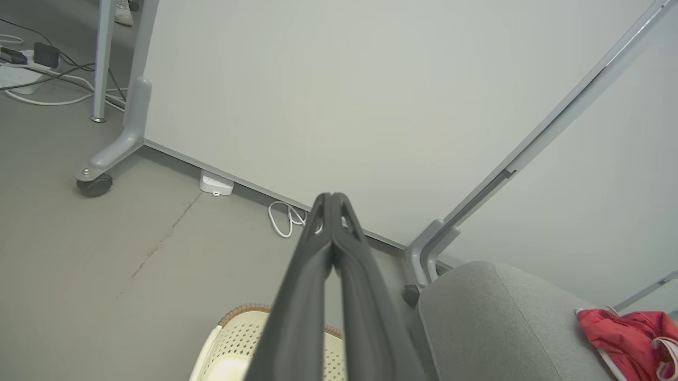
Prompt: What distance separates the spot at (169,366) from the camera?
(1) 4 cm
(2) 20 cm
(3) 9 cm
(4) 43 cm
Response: 4

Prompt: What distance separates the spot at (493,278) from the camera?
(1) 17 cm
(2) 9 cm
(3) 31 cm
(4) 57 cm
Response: 4

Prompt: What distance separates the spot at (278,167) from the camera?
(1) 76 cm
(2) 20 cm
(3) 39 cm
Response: 1

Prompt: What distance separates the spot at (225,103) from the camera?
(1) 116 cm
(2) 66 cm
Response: 2

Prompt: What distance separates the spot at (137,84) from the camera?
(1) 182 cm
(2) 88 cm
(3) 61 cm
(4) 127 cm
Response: 3

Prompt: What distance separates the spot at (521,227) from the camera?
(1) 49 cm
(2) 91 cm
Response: 2

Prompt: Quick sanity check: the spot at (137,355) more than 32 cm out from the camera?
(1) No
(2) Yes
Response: 2

